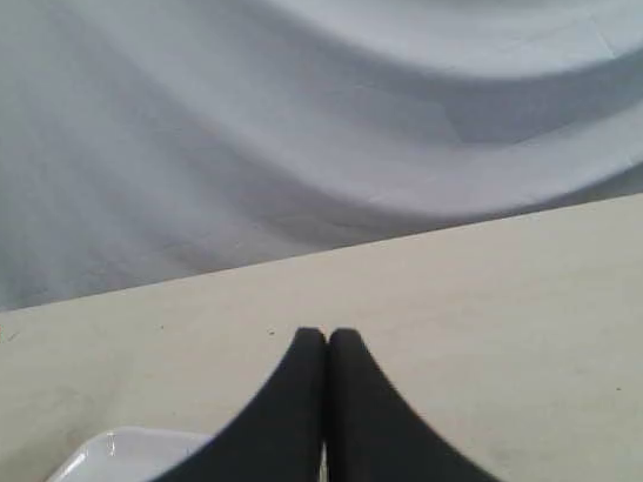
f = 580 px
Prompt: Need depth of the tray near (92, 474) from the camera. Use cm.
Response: about 42.9 cm

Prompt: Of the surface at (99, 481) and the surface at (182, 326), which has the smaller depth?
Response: the surface at (99, 481)

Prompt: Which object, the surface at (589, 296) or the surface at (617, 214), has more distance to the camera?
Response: the surface at (617, 214)

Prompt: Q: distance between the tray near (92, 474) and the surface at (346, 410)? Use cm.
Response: about 40.9 cm

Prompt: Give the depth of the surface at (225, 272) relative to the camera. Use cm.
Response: about 70.3 cm

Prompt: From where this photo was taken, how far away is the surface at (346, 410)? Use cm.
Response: about 8.7 cm

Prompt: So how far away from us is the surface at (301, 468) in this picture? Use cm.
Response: about 6.9 cm

